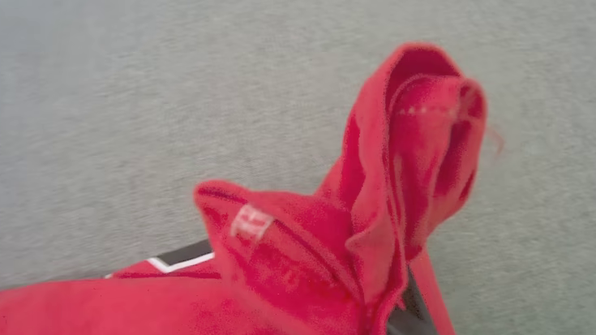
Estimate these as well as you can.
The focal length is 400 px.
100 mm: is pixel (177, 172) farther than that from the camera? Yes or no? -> yes
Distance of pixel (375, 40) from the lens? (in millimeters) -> It's roughly 225 mm from the lens.
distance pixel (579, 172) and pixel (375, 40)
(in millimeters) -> approx 126 mm
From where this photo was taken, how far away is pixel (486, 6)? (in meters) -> It's about 0.219 m away.
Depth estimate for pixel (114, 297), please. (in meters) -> I'd estimate 0.174 m.
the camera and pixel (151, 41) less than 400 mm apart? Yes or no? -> yes
